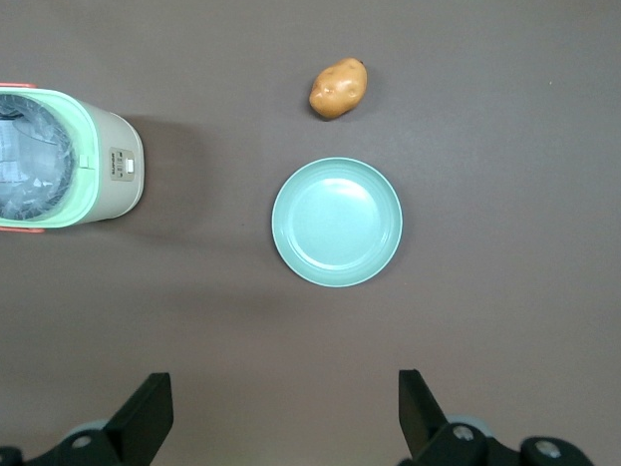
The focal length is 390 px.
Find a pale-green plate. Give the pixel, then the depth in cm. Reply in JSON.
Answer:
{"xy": [338, 221], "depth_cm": 59.8}

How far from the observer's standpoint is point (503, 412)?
63.4 centimetres

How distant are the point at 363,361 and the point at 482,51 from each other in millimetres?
517

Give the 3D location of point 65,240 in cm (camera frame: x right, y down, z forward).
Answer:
(-39.8, 1.3, 62.2)

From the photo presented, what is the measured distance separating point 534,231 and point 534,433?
345 millimetres

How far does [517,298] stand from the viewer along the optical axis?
2.003ft

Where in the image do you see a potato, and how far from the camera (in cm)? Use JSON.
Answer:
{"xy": [338, 87], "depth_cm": 53.4}

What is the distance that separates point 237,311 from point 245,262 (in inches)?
3.24

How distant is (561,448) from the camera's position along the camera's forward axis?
86 millimetres

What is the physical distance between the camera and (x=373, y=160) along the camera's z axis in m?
0.593

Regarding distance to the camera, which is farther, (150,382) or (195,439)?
(195,439)

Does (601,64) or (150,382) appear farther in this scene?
(601,64)

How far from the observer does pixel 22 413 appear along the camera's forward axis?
2.161 feet

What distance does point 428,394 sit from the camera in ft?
0.379

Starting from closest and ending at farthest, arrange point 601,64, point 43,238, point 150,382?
point 150,382, point 601,64, point 43,238

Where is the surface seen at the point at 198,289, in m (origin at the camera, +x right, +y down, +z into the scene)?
(-0.181, 0.092, 0.624)

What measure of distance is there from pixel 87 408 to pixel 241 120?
554 millimetres

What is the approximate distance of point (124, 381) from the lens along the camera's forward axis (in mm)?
646

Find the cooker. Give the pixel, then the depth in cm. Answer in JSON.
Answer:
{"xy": [91, 160], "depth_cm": 44.5}

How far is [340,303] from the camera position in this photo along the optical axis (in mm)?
620
